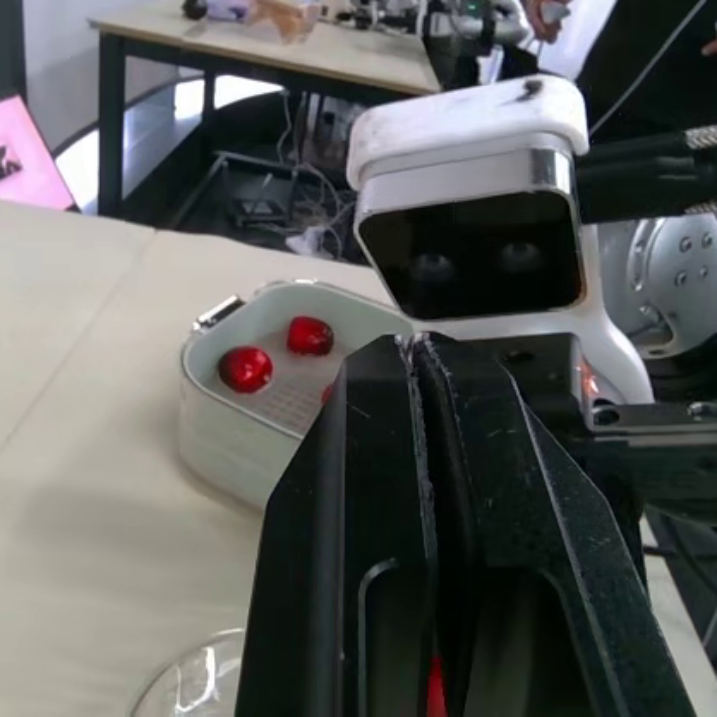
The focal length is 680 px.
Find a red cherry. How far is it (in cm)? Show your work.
Position in the image: (244, 366)
Edge pixels: (220, 370), (271, 370)
Span in pixels = 271 − 220 = 51 px
Physical span ≈ 3.0 cm
Distance from the camera = focal length × physical span ÷ span in pixels = 680 × 3.0 ÷ 51 = 40.0 cm
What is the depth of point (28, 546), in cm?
32.8
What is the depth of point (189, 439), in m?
0.362
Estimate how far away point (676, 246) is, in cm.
22.9
